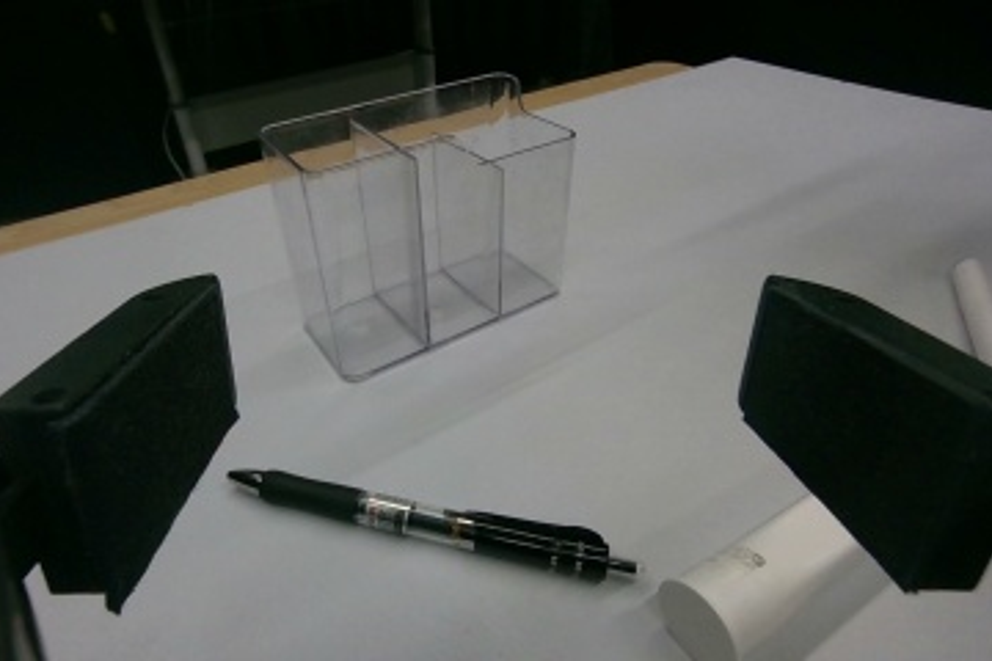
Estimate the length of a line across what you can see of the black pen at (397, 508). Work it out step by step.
Actual size: about 14.5 cm
Opposite edges: (241, 471), (638, 566)
Size in the image = sqrt((638 - 241)^2 + (566 - 471)^2) = 408 px
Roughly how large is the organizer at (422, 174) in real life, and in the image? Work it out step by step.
Actual size: about 13.1 cm
Opposite edges: (291, 257), (567, 193)
Size in the image = sqrt((567 - 291)^2 + (257 - 193)^2) = 283 px
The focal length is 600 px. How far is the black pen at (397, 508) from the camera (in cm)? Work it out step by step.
Distance from the camera = focal length * actual size / size in the image = 600 * 14.5 / 408 = 21.3 cm
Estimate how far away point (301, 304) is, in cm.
28.7
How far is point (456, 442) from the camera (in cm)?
24.6
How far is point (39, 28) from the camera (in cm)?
151.6
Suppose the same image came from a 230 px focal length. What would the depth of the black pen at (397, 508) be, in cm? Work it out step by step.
Distance from the camera = focal length * actual size / size in the image = 230 * 14.5 / 408 = 8.2 cm
